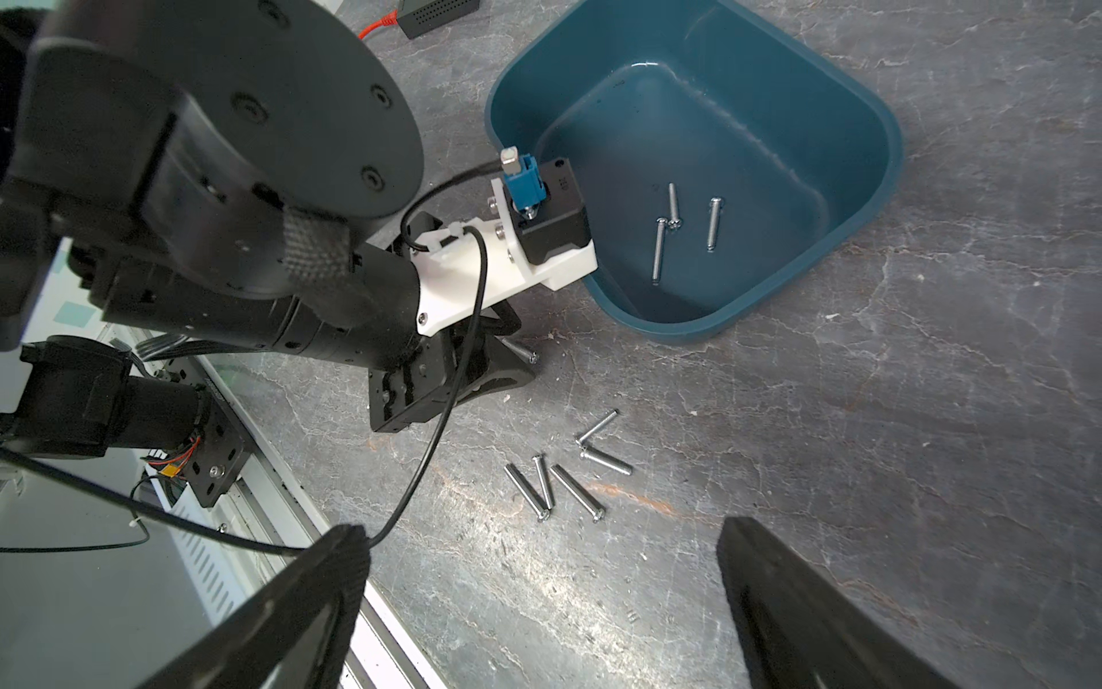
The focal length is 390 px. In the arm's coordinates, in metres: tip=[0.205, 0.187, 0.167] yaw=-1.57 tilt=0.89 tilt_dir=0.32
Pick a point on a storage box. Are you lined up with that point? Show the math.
Storage box: at (883, 138)
Where the gripper would land if lowered vertically: (638, 518)
Offset right in the image ≈ 0.138 m
Offset up in the image ≈ 0.162 m
Image right, in the arm's axes = (cos(yaw), sin(yaw)) = (cos(-1.57), sin(-1.57)) = (0.001, -1.000)
Image up, in the arm's axes = (-sin(yaw), cos(yaw)) = (1.000, 0.001)
Move = offset right · image right + offset up · image up = 0.138 · (0.001, -1.000) + 0.162 · (1.000, 0.001) = (0.162, -0.138) m
Target = tip + move = (0.205, 0.187) + (0.162, -0.138) = (0.367, 0.049) m
Distance to move = √(0.162² + (-0.138)²) = 0.213 m
Lined up (within 0.02 m)? 0.213 ≥ 0.02, so no
